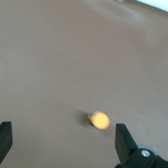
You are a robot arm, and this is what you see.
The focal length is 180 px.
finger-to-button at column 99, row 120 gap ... 10.4 in
